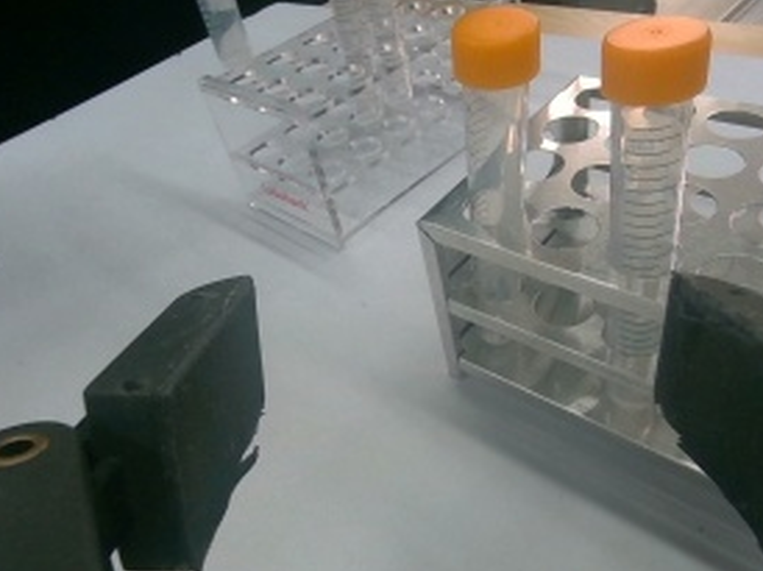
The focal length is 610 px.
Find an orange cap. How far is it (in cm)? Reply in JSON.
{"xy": [658, 48], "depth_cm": 11.5}
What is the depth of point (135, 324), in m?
0.283
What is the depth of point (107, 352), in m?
0.273
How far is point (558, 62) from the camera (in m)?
0.401
